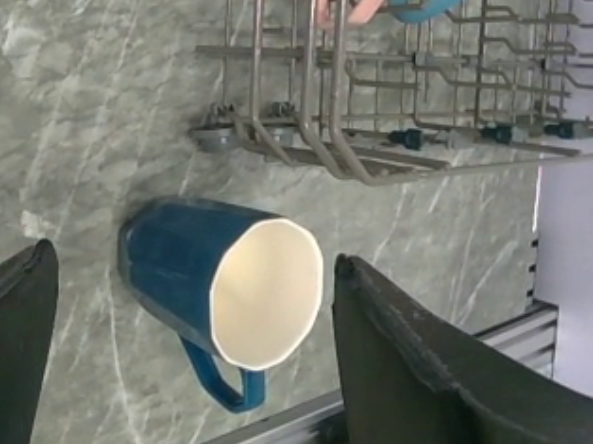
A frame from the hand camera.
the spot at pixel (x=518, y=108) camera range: 29.5in
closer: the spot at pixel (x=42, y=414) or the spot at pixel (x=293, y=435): the spot at pixel (x=42, y=414)
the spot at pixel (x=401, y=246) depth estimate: 26.1in
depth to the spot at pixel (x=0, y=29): 14.9in
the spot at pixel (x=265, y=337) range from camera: 16.6in
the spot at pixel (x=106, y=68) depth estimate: 16.8in
